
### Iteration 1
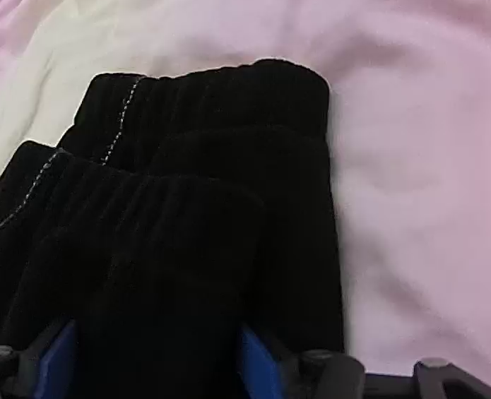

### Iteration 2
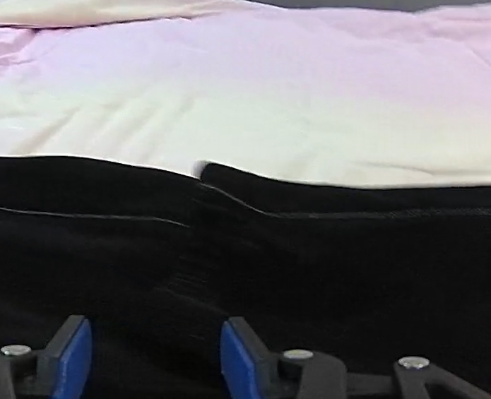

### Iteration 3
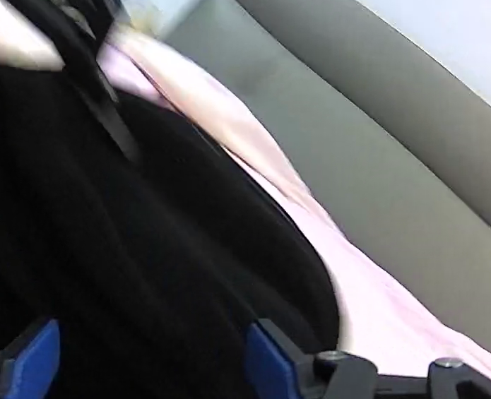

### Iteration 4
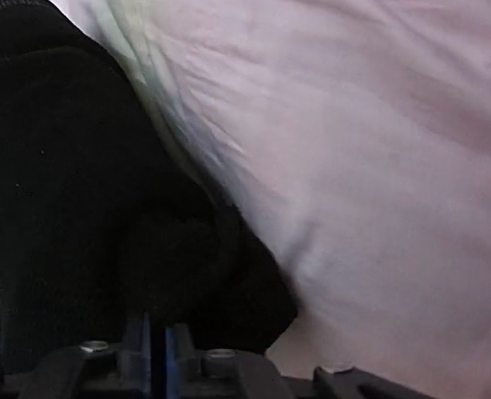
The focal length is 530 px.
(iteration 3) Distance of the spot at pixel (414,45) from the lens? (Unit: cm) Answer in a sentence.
The depth of the spot at pixel (414,45) is 125.6 cm.
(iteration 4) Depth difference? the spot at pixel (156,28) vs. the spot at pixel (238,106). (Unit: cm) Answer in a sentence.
The depth gap between the spot at pixel (238,106) and the farther spot at pixel (156,28) is 3.9 cm.
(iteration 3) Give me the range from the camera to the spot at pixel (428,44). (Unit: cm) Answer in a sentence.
The spot at pixel (428,44) is at a depth of 132.3 cm.
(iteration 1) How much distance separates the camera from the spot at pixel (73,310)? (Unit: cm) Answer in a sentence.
Along the camera's viewing axis, the spot at pixel (73,310) is 13.6 cm out.
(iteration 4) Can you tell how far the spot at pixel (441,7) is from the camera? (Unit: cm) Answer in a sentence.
The spot at pixel (441,7) has a depth from the camera of 13.3 cm.
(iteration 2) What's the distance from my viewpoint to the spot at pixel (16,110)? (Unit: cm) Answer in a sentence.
The distance between the lens and the spot at pixel (16,110) is 55.4 cm.
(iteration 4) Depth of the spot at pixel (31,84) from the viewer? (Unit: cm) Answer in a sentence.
Measured from the camera, the spot at pixel (31,84) is 20.8 cm away.
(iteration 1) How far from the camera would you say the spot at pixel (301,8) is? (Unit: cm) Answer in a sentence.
The estimated depth of the spot at pixel (301,8) from the camera is 19.6 cm.
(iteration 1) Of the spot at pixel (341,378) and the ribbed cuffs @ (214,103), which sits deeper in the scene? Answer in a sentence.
For the spot at pixel (341,378) versus the ribbed cuffs @ (214,103), the deeper object is the ribbed cuffs @ (214,103).
